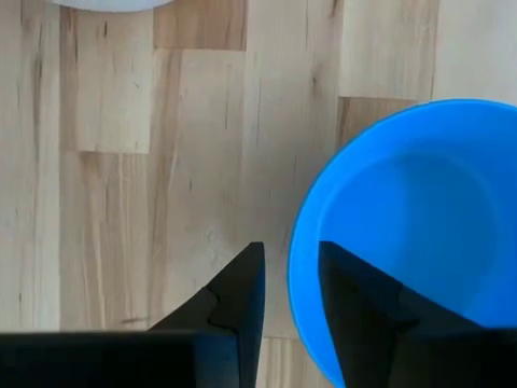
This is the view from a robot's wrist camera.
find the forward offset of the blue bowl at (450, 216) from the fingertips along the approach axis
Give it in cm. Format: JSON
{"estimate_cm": 5.9}

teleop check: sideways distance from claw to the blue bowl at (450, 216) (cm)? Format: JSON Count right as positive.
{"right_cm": 8.3}

